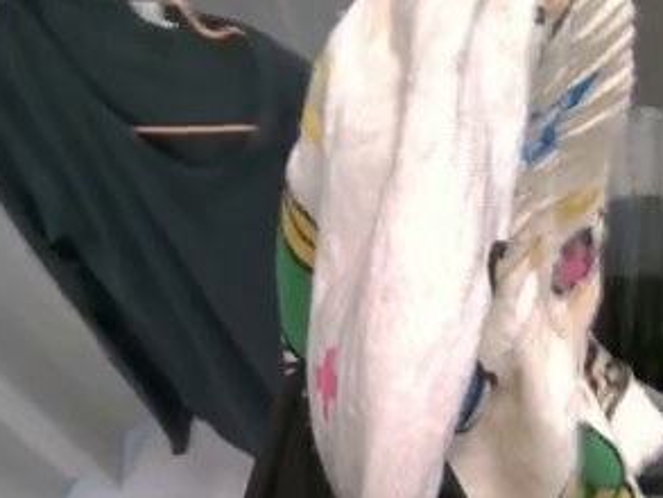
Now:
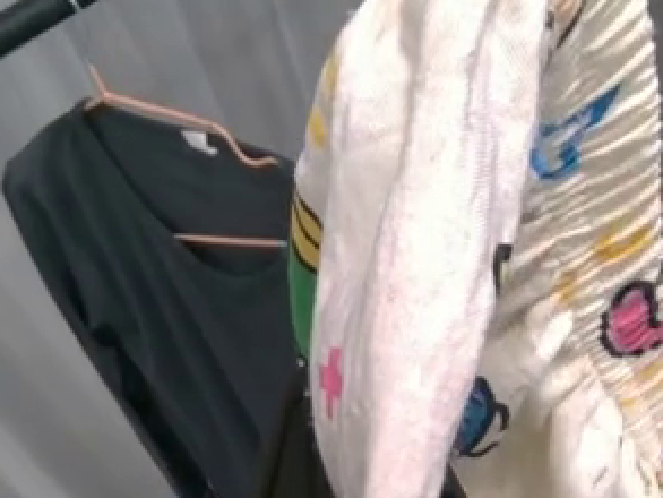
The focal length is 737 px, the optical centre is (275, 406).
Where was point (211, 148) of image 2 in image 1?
[167, 22]
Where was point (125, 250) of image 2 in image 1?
[79, 147]
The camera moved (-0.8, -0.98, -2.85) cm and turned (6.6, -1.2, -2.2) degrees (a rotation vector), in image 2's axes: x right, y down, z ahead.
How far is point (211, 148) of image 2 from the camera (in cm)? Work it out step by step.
In image 1: (167, 22)
Lens distortion: small
Corrected for the turn = (167, 22) rotated by (-6.6, 1.2, 2.2) degrees = (200, 122)
Disparity in y = 122 - 148 = -26 px
Pixels from centre = 122 - 406 = -284 px
Depth = (focal length * move down - pixels from centre * move ahead) / disparity = (737 * (-0.98) - (-284) * (-2.85)) / (-26) = (-722.26 - 809.4) / (-26) = -1531.66 / (-26) = 58.9 cm
